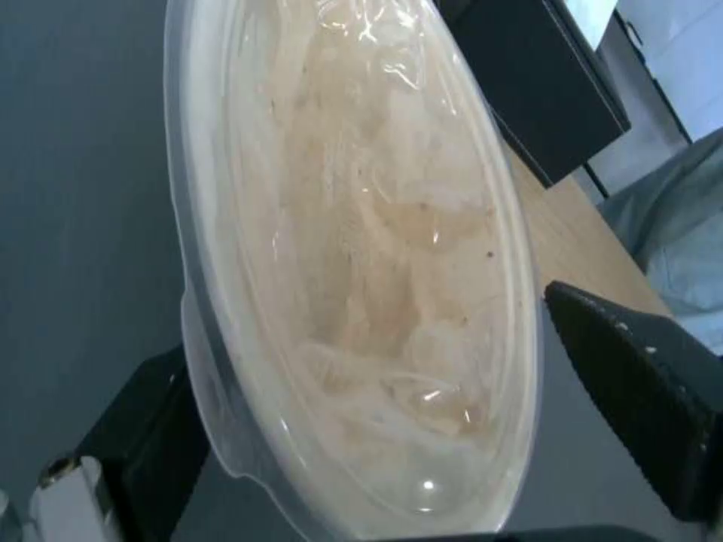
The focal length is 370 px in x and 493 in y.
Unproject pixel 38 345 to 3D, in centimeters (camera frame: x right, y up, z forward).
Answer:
(-8.9, -1.4, 9.9)

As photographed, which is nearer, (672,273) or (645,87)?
(672,273)

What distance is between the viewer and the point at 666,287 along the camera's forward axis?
0.901 m

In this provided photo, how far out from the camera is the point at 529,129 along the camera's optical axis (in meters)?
0.367

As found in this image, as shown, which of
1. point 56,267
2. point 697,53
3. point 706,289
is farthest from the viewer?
point 697,53

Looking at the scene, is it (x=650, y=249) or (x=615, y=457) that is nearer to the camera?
(x=615, y=457)

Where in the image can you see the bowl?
(361, 264)

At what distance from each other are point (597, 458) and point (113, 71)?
1.180 ft

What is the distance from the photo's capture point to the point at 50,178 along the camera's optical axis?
0.114 m

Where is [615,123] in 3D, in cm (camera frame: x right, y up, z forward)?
(25.1, 11.4, 36.2)

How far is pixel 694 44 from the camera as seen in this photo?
203.7cm

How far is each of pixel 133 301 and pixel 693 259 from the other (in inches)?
44.84

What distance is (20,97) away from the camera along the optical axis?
0.116 metres

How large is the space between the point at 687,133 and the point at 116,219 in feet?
9.634

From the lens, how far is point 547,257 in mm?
364

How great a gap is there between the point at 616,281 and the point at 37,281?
590 mm

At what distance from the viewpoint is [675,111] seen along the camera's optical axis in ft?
7.125

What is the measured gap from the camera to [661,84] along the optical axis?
216.4 centimetres
